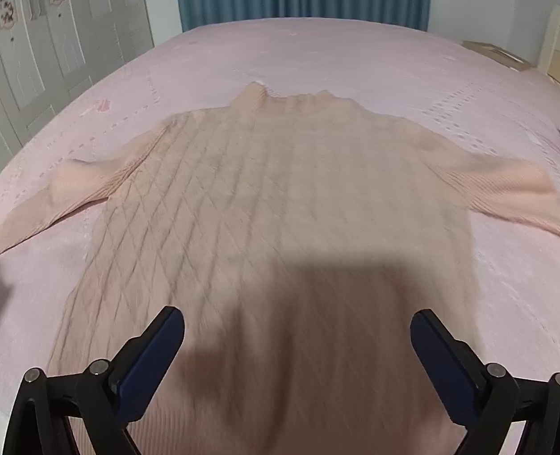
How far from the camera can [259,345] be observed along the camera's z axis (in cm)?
15.5

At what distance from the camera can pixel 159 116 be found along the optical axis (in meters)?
0.402

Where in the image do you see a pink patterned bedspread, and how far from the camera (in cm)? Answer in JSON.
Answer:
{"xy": [337, 62], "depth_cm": 52.8}

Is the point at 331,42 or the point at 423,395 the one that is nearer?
the point at 423,395

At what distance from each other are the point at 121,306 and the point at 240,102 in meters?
0.299

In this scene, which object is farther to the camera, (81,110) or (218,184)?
(81,110)

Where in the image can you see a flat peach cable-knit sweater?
(274, 206)

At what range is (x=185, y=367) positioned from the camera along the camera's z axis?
147 millimetres

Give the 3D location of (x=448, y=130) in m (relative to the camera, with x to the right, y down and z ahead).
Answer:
(0.240, -0.142, 0.328)

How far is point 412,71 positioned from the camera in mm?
506

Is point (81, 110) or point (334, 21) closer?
point (81, 110)

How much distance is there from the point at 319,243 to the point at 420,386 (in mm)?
122

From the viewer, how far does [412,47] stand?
700 mm

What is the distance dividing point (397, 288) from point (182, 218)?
7.08 inches

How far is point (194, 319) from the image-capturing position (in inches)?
6.63

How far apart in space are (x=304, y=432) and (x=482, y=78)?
87.7 cm

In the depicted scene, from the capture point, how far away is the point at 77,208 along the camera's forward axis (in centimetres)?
27.2

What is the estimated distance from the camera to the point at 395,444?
0.352ft

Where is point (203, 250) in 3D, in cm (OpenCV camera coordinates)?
(-5.8, 1.7, 20.5)
